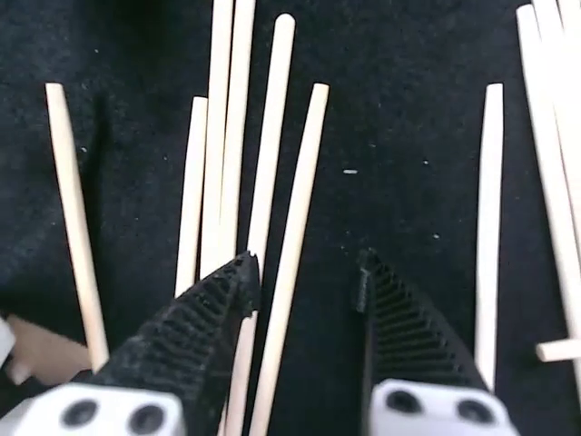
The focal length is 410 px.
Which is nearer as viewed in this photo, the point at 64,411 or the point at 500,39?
the point at 64,411

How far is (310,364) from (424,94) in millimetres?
97

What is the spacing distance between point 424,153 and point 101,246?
0.114m

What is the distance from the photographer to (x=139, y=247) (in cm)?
14.5

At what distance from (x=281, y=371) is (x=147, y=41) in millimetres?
120

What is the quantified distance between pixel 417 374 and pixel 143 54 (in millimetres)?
121

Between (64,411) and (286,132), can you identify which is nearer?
(64,411)

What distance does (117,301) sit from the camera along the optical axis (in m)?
0.149

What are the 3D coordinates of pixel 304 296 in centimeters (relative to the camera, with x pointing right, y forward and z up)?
(0.7, 14.1, -2.9)

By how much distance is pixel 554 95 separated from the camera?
0.398 ft

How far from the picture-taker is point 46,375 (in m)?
0.158

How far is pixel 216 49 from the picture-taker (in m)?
0.129

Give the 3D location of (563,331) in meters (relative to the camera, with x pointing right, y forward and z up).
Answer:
(0.089, 0.132, -0.038)

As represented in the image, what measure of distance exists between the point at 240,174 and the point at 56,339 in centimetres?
9.4

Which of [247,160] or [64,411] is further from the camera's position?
[247,160]

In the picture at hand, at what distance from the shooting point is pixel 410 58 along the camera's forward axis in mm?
124

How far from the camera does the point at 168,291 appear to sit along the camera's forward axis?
0.146 metres

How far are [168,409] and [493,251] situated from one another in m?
0.105

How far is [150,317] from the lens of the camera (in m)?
0.149

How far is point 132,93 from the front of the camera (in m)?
0.136

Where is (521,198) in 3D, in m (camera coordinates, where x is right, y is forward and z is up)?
(0.073, 0.127, 0.004)
